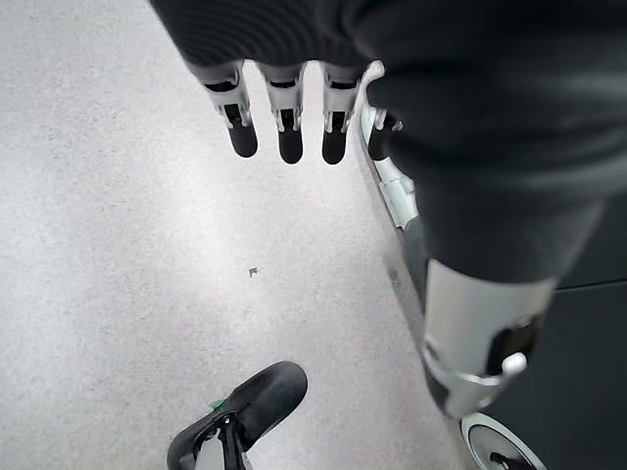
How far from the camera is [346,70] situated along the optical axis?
0.430 feet

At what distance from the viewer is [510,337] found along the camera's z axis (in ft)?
0.25

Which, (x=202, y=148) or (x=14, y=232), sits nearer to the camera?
(x=14, y=232)

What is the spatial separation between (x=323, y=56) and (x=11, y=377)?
551 millimetres

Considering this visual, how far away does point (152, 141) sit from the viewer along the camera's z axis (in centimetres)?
52.5

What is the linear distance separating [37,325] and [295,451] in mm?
401

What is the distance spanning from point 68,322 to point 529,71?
55.2 centimetres

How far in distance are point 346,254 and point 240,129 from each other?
0.42m

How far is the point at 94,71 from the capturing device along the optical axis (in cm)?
52.4

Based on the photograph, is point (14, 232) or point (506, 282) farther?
point (14, 232)

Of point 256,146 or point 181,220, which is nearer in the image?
point 256,146

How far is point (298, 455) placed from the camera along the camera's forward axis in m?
0.46

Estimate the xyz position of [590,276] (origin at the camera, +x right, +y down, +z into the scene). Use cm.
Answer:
(25.6, 2.2, 29.1)

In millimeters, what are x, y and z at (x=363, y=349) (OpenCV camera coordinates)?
(74, 164, 525)

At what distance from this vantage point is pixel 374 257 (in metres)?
0.58

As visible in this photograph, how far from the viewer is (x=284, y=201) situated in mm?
564

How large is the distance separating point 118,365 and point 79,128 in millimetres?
380

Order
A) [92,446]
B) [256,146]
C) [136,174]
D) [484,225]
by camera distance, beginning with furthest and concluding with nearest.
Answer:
[136,174], [92,446], [256,146], [484,225]

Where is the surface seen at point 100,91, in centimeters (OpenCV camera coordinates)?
(-37.3, -27.5, 51.8)

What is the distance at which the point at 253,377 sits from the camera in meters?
0.46

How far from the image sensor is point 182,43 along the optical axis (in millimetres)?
77

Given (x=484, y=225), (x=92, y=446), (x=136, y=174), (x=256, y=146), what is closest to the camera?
(x=484, y=225)

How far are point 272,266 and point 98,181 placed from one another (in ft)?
1.00
